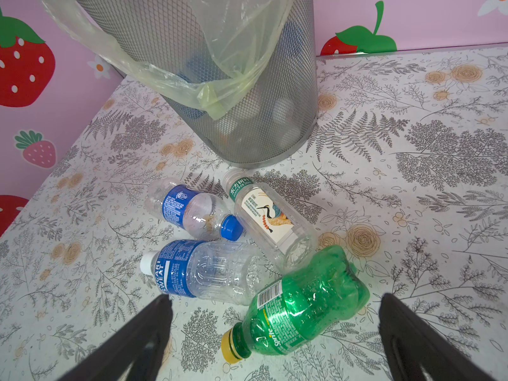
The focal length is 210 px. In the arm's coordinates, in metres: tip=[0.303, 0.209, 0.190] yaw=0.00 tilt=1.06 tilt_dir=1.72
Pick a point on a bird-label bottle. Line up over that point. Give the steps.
Bird-label bottle: at (284, 236)
Where the gripper would land: (308, 319)
Offset right in the image ≈ -0.017 m
Offset up in the image ≈ 0.070 m
Image right, in the arm's axes = (cos(yaw), sin(yaw)) = (cos(0.00), sin(0.00)) = (1.000, 0.000)
Image up, in the arm's axes = (-sin(yaw), cos(yaw)) = (0.000, 1.000)
Move = offset right × image right + offset up × image up = -0.017 × (1.000, 0.000) + 0.070 × (0.000, 1.000) = (-0.017, 0.070) m
Goal = tip + move = (0.303, 0.209) + (-0.017, 0.070) = (0.286, 0.279) m
Length of the move = √((-0.017)² + 0.070²) = 0.072 m
Lined up already (within 0.02 m)? 0.072 ≥ 0.02, so no
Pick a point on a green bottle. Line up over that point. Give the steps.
Green bottle: at (320, 294)
Where the gripper would land: (308, 319)
Offset right in the image ≈ 0.014 m
Offset up in the image ≈ 0.017 m
Image right, in the arm's axes = (cos(yaw), sin(yaw)) = (cos(0.00), sin(0.00)) = (1.000, 0.000)
Image up, in the arm's axes = (-sin(yaw), cos(yaw)) = (0.000, 1.000)
Move = offset right × image right + offset up × image up = 0.014 × (1.000, 0.000) + 0.017 × (0.000, 1.000) = (0.014, 0.017) m
Goal = tip + move = (0.303, 0.209) + (0.014, 0.017) = (0.317, 0.226) m
Length of the move = √(0.014² + 0.017²) = 0.022 m
Lined up already (within 0.02 m)? 0.022 ≥ 0.02, so no
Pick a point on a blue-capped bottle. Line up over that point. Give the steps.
Blue-capped bottle: at (199, 212)
Where the gripper would land: (308, 319)
Offset right in the image ≈ -0.134 m
Offset up in the image ≈ 0.118 m
Image right, in the arm's axes = (cos(yaw), sin(yaw)) = (cos(0.00), sin(0.00)) = (1.000, 0.000)
Image up, in the arm's axes = (-sin(yaw), cos(yaw)) = (0.000, 1.000)
Move = offset right × image right + offset up × image up = -0.134 × (1.000, 0.000) + 0.118 × (0.000, 1.000) = (-0.134, 0.118) m
Goal = tip + move = (0.303, 0.209) + (-0.134, 0.118) = (0.169, 0.327) m
Length of the move = √((-0.134)² + 0.118²) = 0.179 m
Lined up already (within 0.02 m)? 0.179 ≥ 0.02, so no
